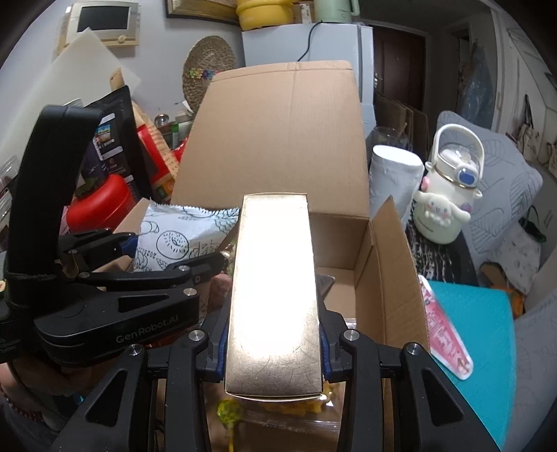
Operator: I'm about to grab the gold carton. How wide is it?
1) 3.0 inches
2) 1.6 inches
3) 5.7 inches
4) 10.8 inches
Robot: 2) 1.6 inches
Operator: Which one is more in the foreground, the gold carton or the paper roll?
1) the paper roll
2) the gold carton
Robot: 2) the gold carton
Operator: Tell me the distance from the viewpoint to the white character bottle.
1) 18.7 inches
2) 8.8 inches
3) 27.3 inches
4) 12.9 inches
Robot: 2) 8.8 inches
